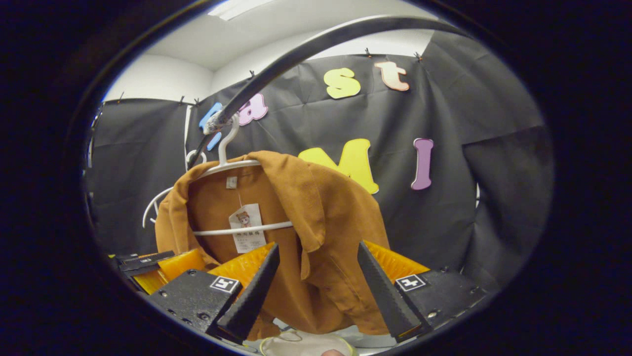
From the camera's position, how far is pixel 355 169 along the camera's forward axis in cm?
69.8

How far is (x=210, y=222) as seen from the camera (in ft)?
0.58

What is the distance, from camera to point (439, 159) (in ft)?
2.02

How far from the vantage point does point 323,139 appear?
719mm

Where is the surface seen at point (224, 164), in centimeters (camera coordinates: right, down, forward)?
(-11.8, -2.5, 17.7)

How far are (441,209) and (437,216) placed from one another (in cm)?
4.6

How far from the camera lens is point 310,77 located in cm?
71.3

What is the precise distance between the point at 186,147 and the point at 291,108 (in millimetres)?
862

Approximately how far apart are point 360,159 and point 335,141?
151 mm

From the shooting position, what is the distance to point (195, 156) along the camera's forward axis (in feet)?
0.96

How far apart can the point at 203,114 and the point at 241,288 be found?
50.46 inches

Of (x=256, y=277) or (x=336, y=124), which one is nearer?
(x=256, y=277)

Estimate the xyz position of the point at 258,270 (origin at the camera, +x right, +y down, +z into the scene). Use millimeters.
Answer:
(-41, 71, 90)

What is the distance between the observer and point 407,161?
0.66 metres

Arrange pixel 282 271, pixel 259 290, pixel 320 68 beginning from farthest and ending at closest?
pixel 320 68 → pixel 282 271 → pixel 259 290

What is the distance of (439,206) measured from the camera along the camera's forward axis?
0.62 meters

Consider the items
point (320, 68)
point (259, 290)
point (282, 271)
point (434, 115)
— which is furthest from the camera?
point (320, 68)

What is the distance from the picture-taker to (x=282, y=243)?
0.18 meters

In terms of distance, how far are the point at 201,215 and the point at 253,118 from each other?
777 mm

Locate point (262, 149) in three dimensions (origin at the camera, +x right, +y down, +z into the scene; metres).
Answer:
(-0.280, -0.191, 0.766)

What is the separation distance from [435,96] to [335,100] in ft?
2.04

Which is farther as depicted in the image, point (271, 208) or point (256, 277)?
point (271, 208)

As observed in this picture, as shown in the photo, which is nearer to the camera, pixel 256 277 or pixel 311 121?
pixel 256 277
